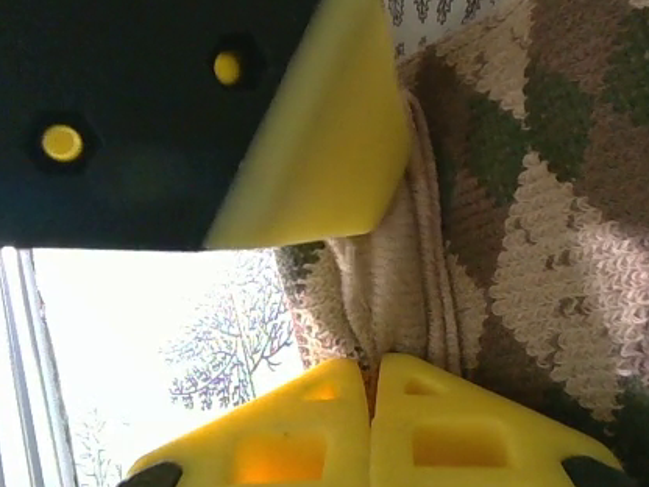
What's the sideways correction so the jaws line up with the argyle fabric seen at [641, 131]?
It comes to 0.034 metres to the right.
How far vertically does the argyle fabric seen at [641, 131] sit from the gripper's forward line, in the gripper's own frame?
It's 0.043 metres up.
